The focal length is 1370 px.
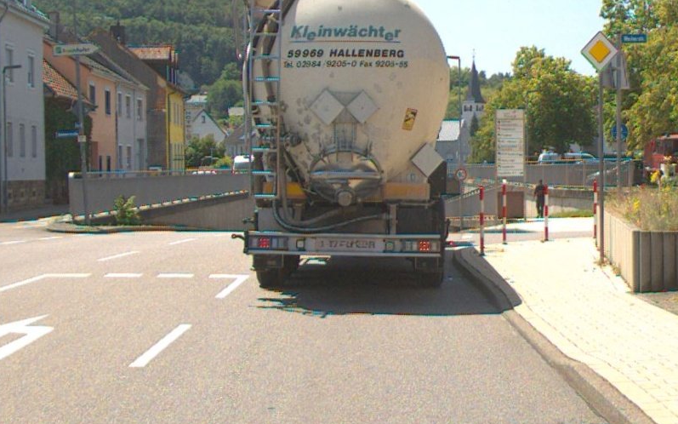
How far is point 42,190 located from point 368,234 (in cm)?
4762

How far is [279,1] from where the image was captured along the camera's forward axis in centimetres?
1609

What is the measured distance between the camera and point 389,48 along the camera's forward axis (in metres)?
15.9

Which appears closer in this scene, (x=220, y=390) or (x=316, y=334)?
(x=220, y=390)

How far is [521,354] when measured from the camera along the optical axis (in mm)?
11762

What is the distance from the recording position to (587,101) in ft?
258

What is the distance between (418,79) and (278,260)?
10.6ft

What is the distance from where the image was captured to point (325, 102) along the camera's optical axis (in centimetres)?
1583

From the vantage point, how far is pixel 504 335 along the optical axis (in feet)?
43.5

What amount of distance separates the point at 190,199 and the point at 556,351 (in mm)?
51416

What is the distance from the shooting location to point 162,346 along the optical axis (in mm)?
12385

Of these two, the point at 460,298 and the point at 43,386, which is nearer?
the point at 43,386

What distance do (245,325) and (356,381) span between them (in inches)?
155

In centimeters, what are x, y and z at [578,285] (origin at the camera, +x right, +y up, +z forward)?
(293, -86, 1665)

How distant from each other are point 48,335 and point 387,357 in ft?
11.5

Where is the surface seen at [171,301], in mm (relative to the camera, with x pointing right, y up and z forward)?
(-1970, -1011, 16581)

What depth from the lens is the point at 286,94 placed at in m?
16.0

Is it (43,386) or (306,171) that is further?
(306,171)

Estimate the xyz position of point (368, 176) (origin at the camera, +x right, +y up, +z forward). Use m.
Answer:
(0.34, 0.38, 15.57)

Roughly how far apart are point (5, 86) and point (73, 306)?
40313 millimetres

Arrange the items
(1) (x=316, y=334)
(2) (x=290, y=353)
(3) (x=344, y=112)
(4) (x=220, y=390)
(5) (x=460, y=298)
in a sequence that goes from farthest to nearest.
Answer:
(5) (x=460, y=298)
(3) (x=344, y=112)
(1) (x=316, y=334)
(2) (x=290, y=353)
(4) (x=220, y=390)

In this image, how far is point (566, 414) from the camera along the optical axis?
29.1 ft

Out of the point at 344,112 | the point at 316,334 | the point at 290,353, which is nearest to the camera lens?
the point at 290,353
